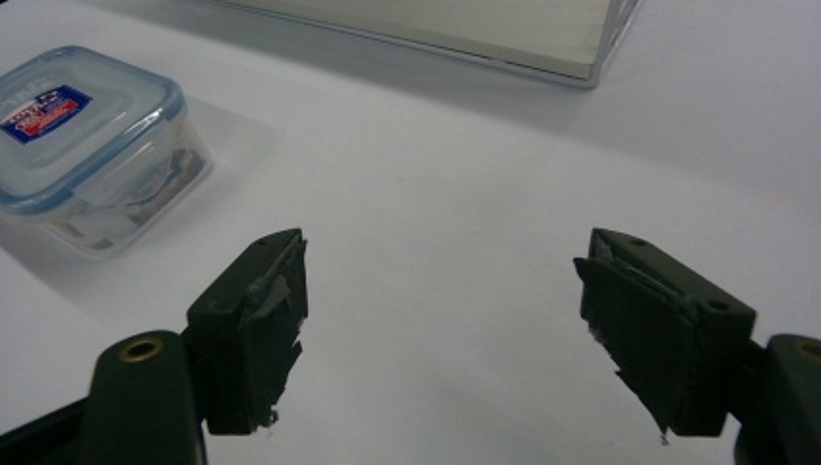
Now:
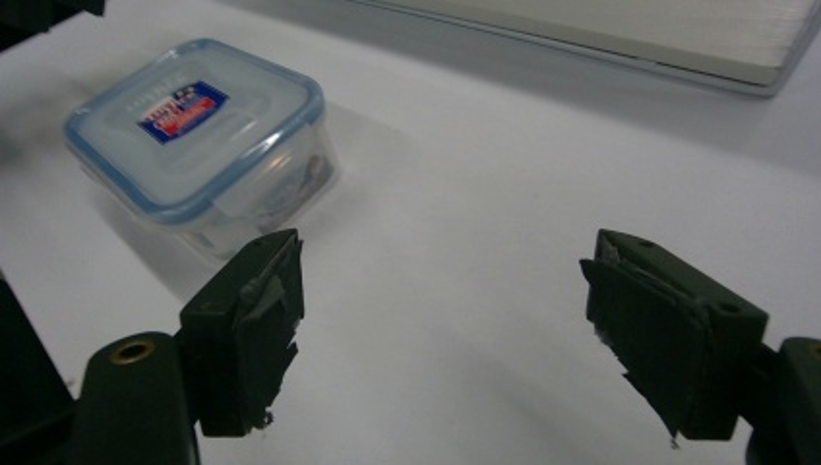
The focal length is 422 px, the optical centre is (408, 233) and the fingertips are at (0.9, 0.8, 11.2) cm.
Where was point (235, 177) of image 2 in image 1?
[95, 169]
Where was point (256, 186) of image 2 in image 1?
[119, 177]
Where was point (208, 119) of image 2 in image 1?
[70, 119]
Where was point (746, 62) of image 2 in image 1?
[568, 60]
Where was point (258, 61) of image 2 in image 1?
[122, 64]
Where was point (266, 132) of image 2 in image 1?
[126, 128]
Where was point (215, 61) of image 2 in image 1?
[81, 66]
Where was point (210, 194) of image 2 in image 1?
[69, 185]
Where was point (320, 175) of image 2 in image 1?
[190, 167]
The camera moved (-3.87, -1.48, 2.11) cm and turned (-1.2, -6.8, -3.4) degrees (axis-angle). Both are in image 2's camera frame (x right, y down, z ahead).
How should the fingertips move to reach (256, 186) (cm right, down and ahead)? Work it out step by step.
In image 1: (119, 177)
Lens distortion: small
Corrected for the turn = (119, 177) rotated by (1.2, 6.8, 3.4) degrees = (190, 158)
Disparity in x = 190 - 256 = -66 px
Pixels from centre = 190 - 408 = -218 px
Depth = (focal length × move right - pixels from centre × move ahead) / disparity = (422 × (-3.87) - (-218) × 2.11) / (-66) = (-1633.14 - (-459.98)) / (-66) = -1173.16 / (-66) = 17.8 cm
Right of the camera = (x - centre x) × depth / focal length = (256 - 408) × 17.8 / 422 = -6.4 cm
Down from the camera = (y - centre y) × depth / focal length = (186 - 233) × 17.8 / 422 = -2.0 cm
Offset = (right, down, depth) - fingertips = (-6.4, -2.0, 17.8) - (0.9, 0.8, 11.2) = (-7.3, -2.8, 6.6) cm
Would closing now pinch that exact spot? no
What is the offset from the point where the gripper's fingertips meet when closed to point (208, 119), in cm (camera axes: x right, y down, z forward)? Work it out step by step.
In image 1: (70, 119)
Lens distortion: small
Corrected for the turn = (70, 119) rotated by (1.2, 6.8, 3.4) degrees = (150, 102)
Disparity in x = 150 - 208 = -58 px
Pixels from centre = 150 - 408 = -258 px
Depth = (focal length × move right - pixels from centre × move ahead) / disparity = (422 × (-3.87) - (-258) × 2.11) / (-58) = (-1633.14 - (-544.38)) / (-58) = -1088.76 / (-58) = 18.8 cm
Right of the camera = (x - centre x) × depth / focal length = (208 - 408) × 18.8 / 422 = -8.9 cm
Down from the camera = (y - centre y) × depth / focal length = (119 - 233) × 18.8 / 422 = -5.1 cm
Offset = (right, down, depth) - fingertips = (-8.9, -5.1, 18.8) - (0.9, 0.8, 11.2) = (-9.8, -5.9, 7.6) cm
Would closing now pinch that exact spot? no
